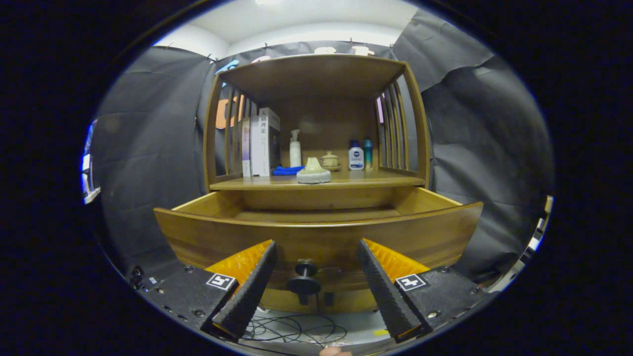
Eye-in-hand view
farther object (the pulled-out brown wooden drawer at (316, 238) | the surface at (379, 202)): surface at (379, 202)
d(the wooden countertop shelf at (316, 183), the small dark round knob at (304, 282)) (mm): 236
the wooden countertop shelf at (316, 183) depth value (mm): 325
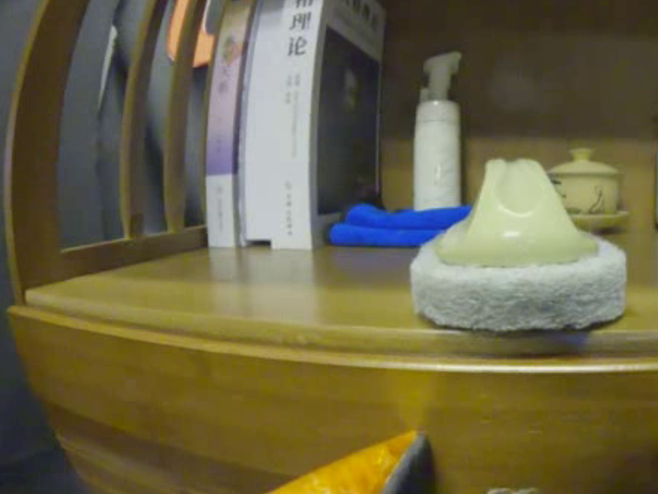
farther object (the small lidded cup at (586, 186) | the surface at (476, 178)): surface at (476, 178)
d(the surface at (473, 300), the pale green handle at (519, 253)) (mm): 20
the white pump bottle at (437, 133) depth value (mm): 421
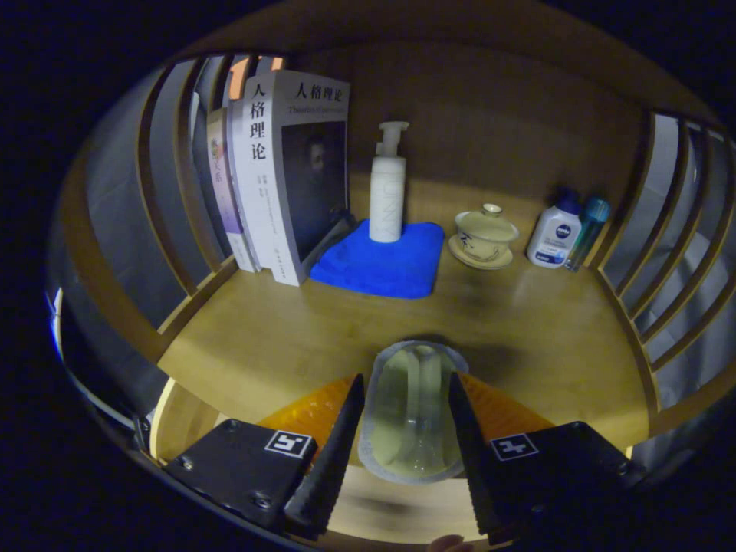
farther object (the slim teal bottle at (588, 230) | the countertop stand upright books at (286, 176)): slim teal bottle
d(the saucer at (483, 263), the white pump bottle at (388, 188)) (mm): 157
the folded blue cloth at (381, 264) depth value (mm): 271
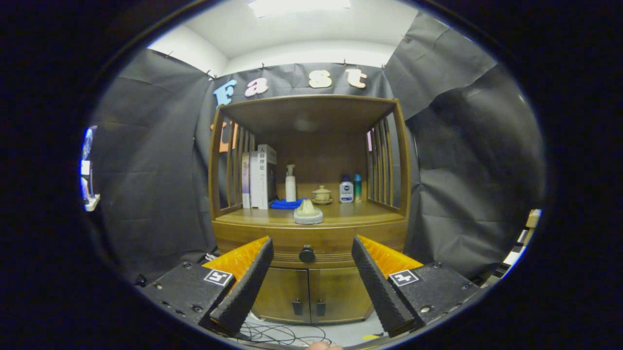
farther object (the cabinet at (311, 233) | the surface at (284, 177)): surface at (284, 177)
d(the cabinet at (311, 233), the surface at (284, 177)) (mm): 408
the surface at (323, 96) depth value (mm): 390
